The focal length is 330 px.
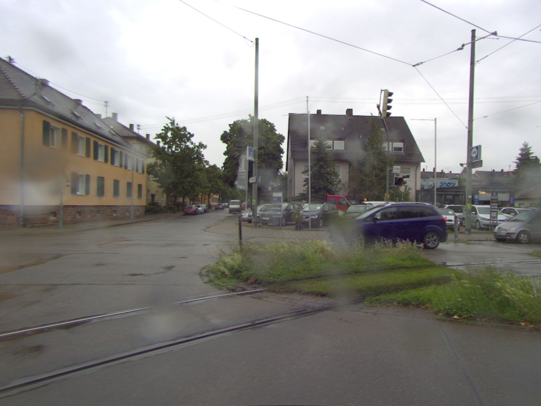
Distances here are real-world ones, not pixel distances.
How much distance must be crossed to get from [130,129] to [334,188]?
27859 mm

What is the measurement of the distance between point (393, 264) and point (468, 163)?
49.6ft

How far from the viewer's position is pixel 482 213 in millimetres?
21644

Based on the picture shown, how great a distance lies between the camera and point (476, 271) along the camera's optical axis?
484cm

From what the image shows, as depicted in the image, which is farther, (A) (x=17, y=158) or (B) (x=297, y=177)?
(B) (x=297, y=177)

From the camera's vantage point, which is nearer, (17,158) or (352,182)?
(17,158)

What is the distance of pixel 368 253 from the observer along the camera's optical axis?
820cm

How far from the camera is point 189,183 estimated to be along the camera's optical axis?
57.0m

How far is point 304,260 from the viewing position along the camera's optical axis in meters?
7.41

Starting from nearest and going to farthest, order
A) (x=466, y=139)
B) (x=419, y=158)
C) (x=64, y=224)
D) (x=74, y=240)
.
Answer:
(x=74, y=240), (x=466, y=139), (x=64, y=224), (x=419, y=158)

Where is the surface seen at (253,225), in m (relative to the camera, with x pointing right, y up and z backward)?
(-1.10, -1.37, -21.60)

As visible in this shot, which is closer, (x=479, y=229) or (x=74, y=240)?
(x=74, y=240)

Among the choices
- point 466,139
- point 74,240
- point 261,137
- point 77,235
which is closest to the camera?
point 74,240

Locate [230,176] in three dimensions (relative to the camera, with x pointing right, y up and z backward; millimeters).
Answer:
(-5005, 3178, -42546)

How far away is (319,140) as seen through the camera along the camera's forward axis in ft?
114

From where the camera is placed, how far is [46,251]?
9879mm

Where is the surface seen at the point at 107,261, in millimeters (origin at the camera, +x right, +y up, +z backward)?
(-3936, -1363, -8288)

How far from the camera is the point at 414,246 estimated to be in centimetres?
897

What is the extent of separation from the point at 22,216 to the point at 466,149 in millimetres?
26196

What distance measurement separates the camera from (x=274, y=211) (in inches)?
843

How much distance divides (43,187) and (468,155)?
84.5ft

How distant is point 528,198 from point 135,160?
5369cm

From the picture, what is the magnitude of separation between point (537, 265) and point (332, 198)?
22437mm
